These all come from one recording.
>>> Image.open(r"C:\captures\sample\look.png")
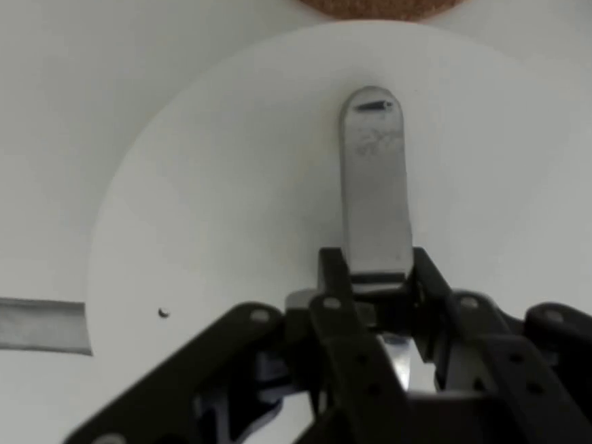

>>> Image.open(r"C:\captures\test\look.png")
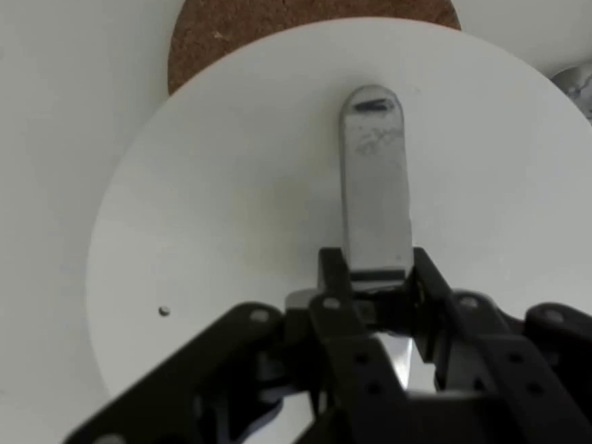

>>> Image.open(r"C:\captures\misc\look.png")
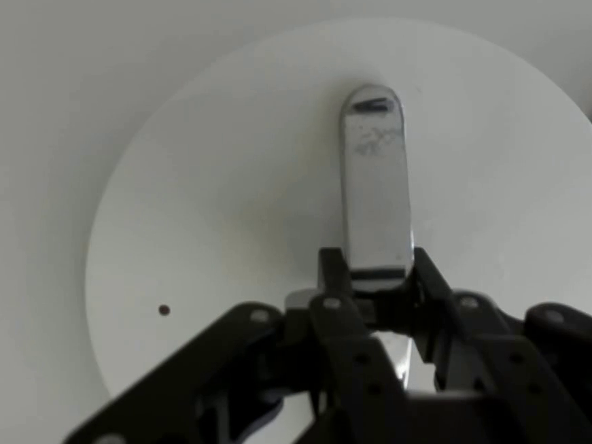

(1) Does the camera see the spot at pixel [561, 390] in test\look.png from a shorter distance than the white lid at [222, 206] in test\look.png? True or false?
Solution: true
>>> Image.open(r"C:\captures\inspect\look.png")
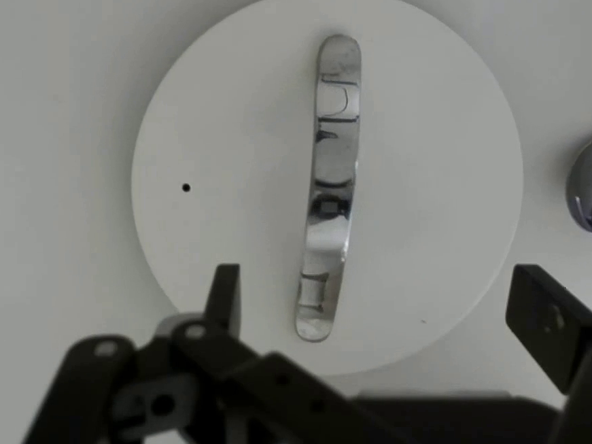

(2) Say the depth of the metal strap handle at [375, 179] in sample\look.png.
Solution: 158 mm
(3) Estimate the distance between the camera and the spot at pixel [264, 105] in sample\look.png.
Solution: 169 mm
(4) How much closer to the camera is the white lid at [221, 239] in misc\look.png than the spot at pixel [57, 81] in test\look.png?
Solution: 136 mm
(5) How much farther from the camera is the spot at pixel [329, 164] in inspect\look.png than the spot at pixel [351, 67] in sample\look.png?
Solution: 74 mm
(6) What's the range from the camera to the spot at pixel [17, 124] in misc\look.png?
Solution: 263 mm
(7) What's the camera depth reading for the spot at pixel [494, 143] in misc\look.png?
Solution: 175 mm
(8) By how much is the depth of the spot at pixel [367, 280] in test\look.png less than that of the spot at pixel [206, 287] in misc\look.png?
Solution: 29 mm
